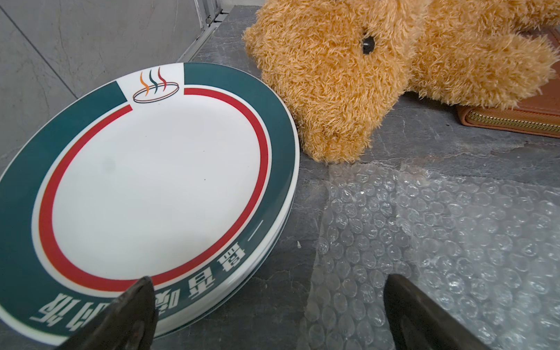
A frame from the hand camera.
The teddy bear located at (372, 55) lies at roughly 6.1 in from the camera.
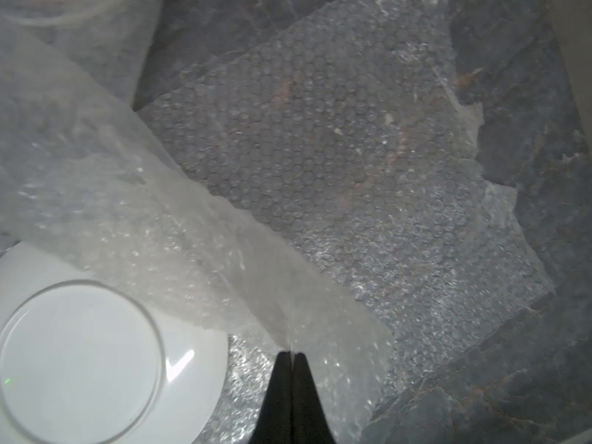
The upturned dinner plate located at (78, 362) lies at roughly 7.6 in from the camera.
